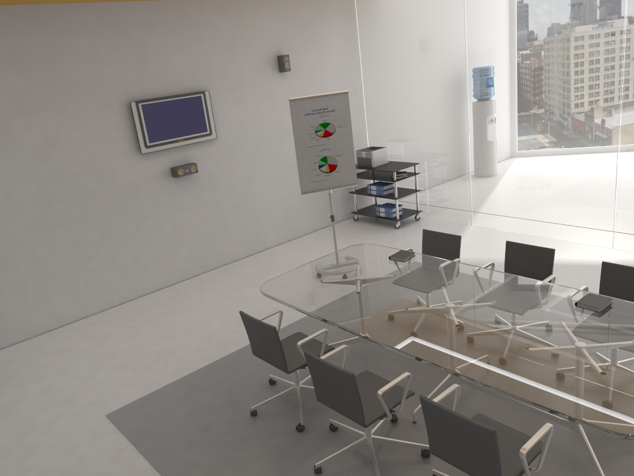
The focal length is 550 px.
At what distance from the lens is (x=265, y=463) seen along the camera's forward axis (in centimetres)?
357

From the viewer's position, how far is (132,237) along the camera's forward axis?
6419mm

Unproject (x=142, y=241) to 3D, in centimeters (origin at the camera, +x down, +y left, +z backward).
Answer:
(4, 207, -651)

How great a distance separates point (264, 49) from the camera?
23.6ft

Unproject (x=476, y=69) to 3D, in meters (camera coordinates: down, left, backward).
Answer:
(-2.12, -2.01, -6.92)

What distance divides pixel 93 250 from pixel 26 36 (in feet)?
7.43

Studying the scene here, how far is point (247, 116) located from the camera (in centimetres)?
719

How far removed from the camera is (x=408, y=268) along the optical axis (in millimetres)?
4544

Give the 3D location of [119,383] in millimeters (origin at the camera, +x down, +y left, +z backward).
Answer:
(1259, 1715, -4761)

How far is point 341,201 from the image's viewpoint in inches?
337

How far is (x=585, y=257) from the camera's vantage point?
6.15m

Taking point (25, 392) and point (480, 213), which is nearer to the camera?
point (25, 392)

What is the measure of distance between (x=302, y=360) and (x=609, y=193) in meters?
4.25

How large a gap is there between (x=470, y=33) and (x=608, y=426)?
555 centimetres

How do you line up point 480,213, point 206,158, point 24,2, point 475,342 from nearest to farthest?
point 475,342
point 24,2
point 206,158
point 480,213

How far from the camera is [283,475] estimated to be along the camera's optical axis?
346cm

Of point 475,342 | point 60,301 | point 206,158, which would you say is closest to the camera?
point 475,342

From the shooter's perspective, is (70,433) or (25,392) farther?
(25,392)

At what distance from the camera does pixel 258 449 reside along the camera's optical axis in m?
3.71

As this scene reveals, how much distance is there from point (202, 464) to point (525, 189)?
16.9ft

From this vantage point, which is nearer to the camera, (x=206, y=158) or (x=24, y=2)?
(x=24, y=2)

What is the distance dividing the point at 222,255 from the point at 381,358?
330cm

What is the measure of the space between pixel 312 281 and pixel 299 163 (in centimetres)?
193
